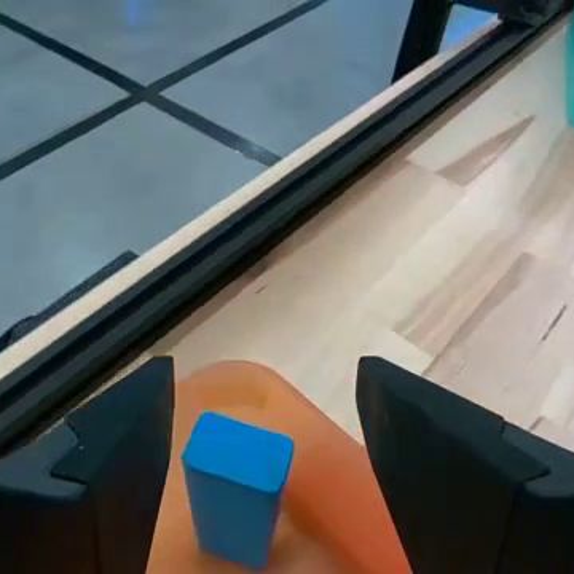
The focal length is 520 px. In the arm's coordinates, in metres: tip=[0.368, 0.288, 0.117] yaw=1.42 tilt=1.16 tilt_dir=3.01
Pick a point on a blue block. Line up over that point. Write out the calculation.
Blue block: at (238, 477)
Where the gripper would land: (266, 439)
Gap right in the image ≈ -0.007 m
Gap up in the image ≈ -0.008 m
Image right, in the arm's axes = (cos(yaw), sin(yaw)) = (cos(1.42), sin(1.42)) = (0.150, 0.989)
Image up, in the arm's axes = (-sin(yaw), cos(yaw)) = (-0.989, 0.150)
Move = gap right × image right + gap up × image up = -0.007 × (0.150, 0.989) + (-0.008) × (-0.989, 0.150) = (0.007, -0.008) m
Target = tip + move = (0.368, 0.288) + (0.007, -0.008) = (0.375, 0.280) m
Distance to move = √(0.007² + (-0.008)²) = 0.011 m
Lined up before moving (within 0.02 m)? 0.011 < 0.02, so yes
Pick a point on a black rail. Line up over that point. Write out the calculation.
Black rail: at (233, 239)
Where the gripper would land: (266, 439)
Gap right in the image ≈ -0.007 m
Gap up in the image ≈ 0.139 m
Image right, in the arm's axes = (cos(yaw), sin(yaw)) = (cos(1.42), sin(1.42)) = (0.150, 0.989)
Image up, in the arm's axes = (-sin(yaw), cos(yaw)) = (-0.989, 0.150)
Move = gap right × image right + gap up × image up = -0.007 × (0.150, 0.989) + 0.139 × (-0.989, 0.150) = (-0.139, 0.014) m
Target = tip + move = (0.368, 0.288) + (-0.139, 0.014) = (0.229, 0.302) m
Distance to move = √((-0.139)² + 0.014²) = 0.140 m
Lined up before moving (within 0.02 m)? 0.140 ≥ 0.02, so no
